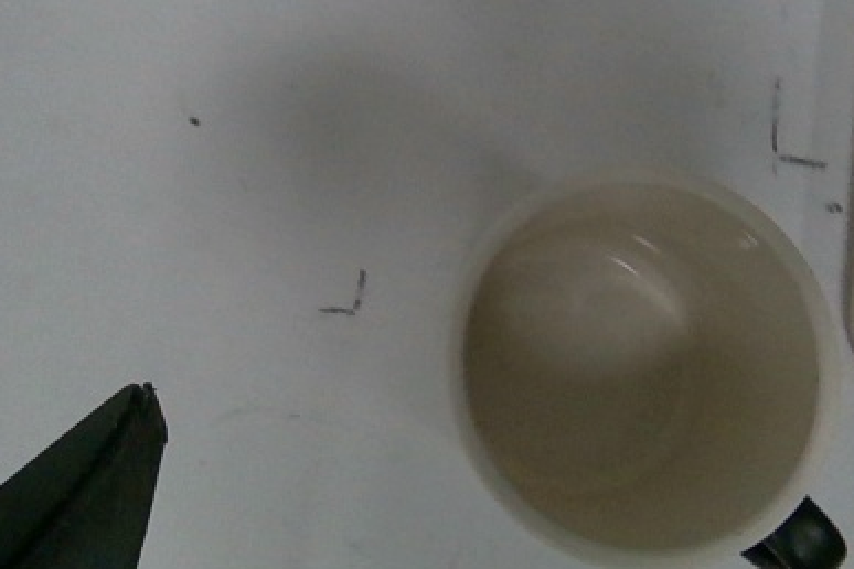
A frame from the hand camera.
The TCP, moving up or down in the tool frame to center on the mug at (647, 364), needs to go 12cm down.
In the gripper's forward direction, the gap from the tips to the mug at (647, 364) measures 15cm.
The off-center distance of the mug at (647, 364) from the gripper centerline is 6cm right.
